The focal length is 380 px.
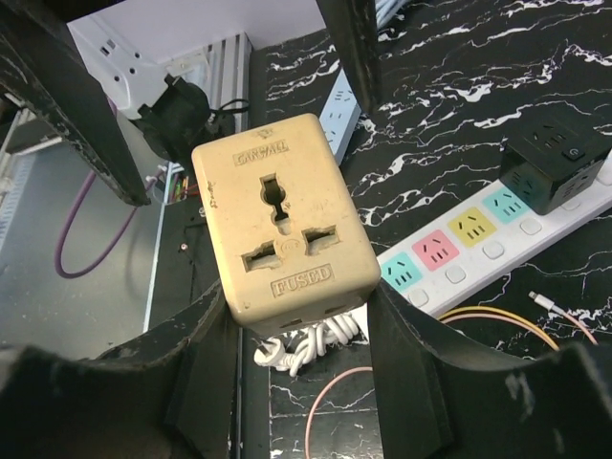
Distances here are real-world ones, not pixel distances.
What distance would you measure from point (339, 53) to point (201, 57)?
67.3cm

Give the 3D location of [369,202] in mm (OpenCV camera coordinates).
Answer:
(72, -38, 451)

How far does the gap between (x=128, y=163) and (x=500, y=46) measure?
530 millimetres

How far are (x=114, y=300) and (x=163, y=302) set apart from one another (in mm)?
86

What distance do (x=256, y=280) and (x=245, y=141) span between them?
0.050m

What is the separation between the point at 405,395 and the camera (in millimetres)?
79

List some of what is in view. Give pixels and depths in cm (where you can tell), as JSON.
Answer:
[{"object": "curly white cord", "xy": [306, 344]}, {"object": "black cube", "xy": [560, 162], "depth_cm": 30.5}]

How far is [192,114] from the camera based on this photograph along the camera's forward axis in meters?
0.448

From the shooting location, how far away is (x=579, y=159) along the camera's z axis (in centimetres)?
30.2

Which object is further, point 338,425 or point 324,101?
point 324,101

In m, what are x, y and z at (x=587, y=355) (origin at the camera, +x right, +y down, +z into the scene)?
(0.025, 0.011, 0.033)

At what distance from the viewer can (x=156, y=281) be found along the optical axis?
0.497m

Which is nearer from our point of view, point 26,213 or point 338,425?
point 338,425

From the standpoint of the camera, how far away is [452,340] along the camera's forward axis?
3.21 inches

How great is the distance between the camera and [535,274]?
14.02 inches

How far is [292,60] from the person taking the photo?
620 millimetres

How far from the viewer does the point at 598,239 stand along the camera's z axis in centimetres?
35.2

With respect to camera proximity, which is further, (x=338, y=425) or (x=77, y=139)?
(x=338, y=425)
